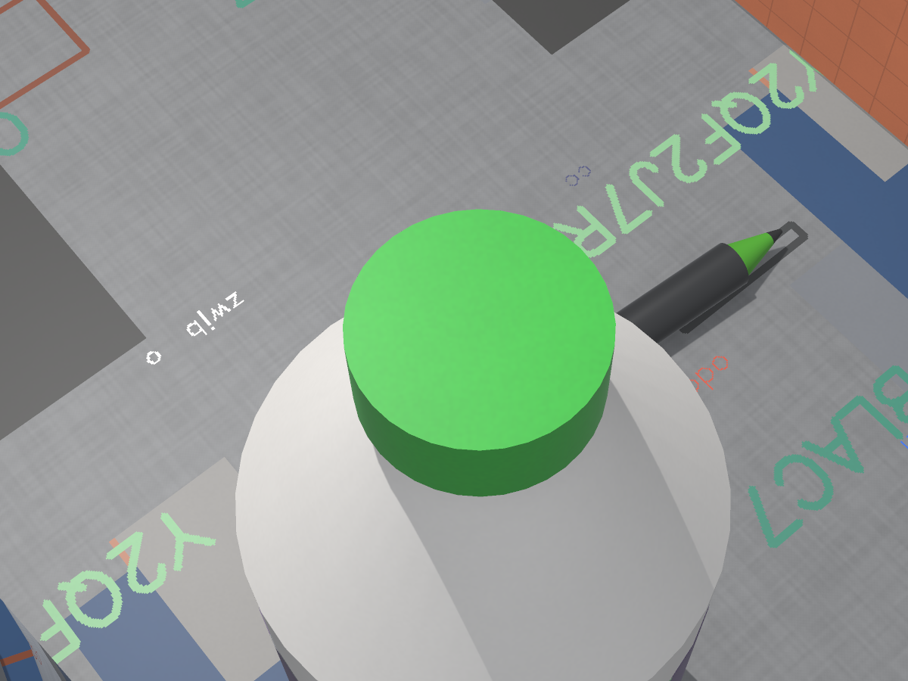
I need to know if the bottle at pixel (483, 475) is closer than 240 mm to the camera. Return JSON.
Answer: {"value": true}
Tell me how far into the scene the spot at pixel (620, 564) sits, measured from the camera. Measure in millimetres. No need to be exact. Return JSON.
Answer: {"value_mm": 196}
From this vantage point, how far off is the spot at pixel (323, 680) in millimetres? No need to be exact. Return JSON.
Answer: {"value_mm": 206}
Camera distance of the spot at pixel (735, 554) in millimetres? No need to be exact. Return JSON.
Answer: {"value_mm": 329}
